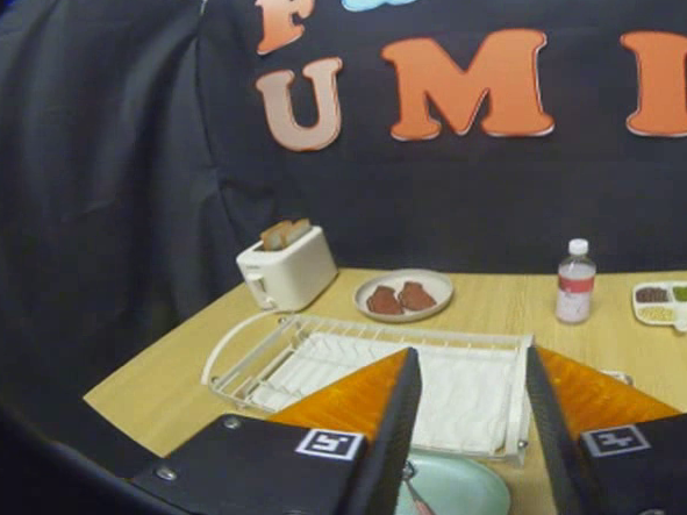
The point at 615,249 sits 645 mm from the camera.
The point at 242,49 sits 892 mm from the camera.
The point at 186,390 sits 587 mm from the camera.
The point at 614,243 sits 641 mm from the camera.
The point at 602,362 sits 447 mm from the camera.
